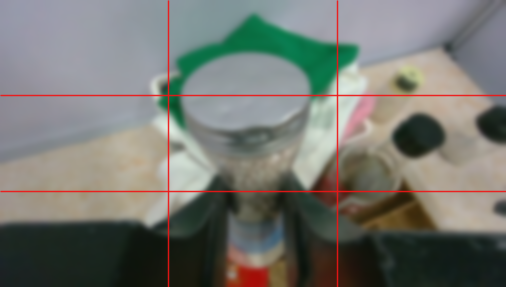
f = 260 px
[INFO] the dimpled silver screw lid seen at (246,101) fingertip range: 65 millimetres
